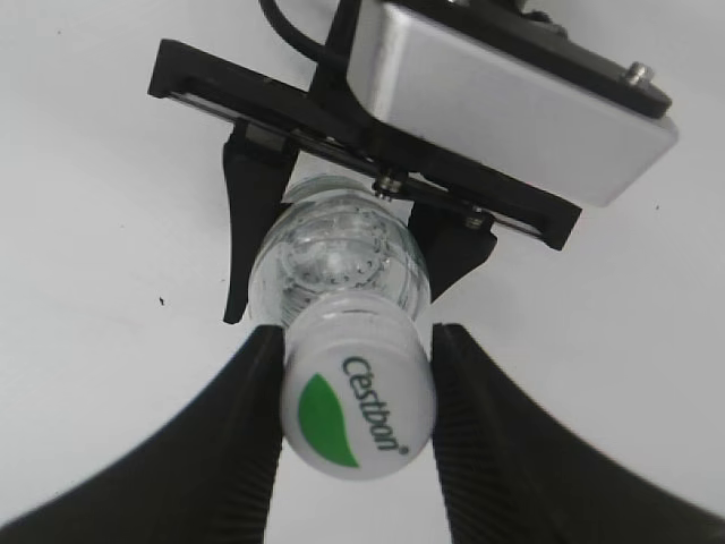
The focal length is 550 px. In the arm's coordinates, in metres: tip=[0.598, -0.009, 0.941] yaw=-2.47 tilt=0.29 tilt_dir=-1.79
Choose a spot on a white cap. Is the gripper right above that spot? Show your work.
White cap: at (357, 401)
Where the gripper would land: (359, 367)
Offset right in the image ≈ -0.004 m
Offset up in the image ≈ 0.001 m
Image right, in the arm's axes = (cos(yaw), sin(yaw)) = (cos(-2.47), sin(-2.47)) = (-0.783, -0.622)
Image up, in the arm's axes = (-sin(yaw), cos(yaw)) = (0.622, -0.783)
Move = offset right · image right + offset up · image up = -0.004 · (-0.783, -0.622) + 0.001 · (0.622, -0.783) = (0.004, 0.002) m
Goal = tip + move = (0.598, -0.009) + (0.004, 0.002) = (0.602, -0.007) m
Distance to move = √(0.004² + 0.002²) = 0.004 m
Lined up (within 0.02 m)? 0.004 < 0.02, so yes
